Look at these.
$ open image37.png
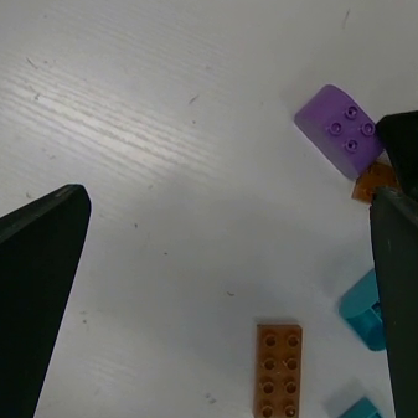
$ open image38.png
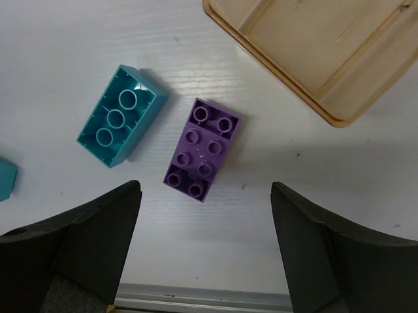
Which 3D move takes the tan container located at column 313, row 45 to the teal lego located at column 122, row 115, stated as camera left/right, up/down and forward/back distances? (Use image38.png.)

left: 4.8 in, down: 1.6 in, forward: 0.5 in

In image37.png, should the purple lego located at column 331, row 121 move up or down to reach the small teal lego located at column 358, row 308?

down

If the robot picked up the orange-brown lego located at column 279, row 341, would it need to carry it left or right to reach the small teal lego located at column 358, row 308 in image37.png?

right

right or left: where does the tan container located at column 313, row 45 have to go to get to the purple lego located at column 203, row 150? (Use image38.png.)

left

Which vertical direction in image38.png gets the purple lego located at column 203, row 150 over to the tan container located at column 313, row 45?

up

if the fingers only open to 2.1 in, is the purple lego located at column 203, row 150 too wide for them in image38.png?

no

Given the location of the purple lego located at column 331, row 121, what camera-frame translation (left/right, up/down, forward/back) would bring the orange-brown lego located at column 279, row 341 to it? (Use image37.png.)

right: 1.3 in, up: 6.1 in, back: 0.6 in

